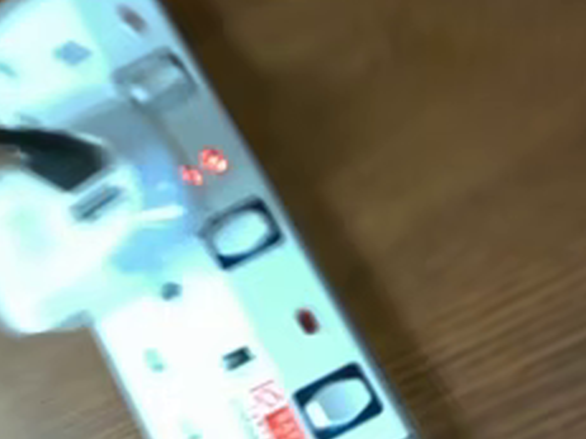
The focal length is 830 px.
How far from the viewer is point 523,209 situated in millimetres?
255

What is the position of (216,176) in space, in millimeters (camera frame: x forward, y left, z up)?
(248, 23, 13)

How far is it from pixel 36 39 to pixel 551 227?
6.47 inches

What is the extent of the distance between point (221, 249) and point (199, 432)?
54 mm

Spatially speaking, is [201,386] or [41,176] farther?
[201,386]

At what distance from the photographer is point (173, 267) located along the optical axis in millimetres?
241

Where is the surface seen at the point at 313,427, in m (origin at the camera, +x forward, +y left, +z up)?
(0.235, -0.004, -0.057)

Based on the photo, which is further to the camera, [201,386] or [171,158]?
[201,386]

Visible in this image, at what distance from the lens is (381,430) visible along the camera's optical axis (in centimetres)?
23.7

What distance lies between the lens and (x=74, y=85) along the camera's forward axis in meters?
0.254

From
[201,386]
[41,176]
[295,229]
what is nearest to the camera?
[41,176]

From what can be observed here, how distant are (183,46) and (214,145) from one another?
0.037 meters

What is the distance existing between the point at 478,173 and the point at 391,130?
2.7 cm

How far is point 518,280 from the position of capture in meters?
0.253

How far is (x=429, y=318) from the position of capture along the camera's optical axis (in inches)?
10.08

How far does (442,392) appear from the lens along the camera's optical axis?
0.831ft

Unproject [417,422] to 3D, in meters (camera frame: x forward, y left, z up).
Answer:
(0.254, -0.034, -0.059)

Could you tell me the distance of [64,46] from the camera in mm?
256

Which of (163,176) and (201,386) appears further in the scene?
(201,386)

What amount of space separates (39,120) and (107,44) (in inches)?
1.29

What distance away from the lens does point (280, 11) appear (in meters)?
0.272

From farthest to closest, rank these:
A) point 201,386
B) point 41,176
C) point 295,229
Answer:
point 295,229
point 201,386
point 41,176

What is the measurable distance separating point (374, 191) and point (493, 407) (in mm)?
70
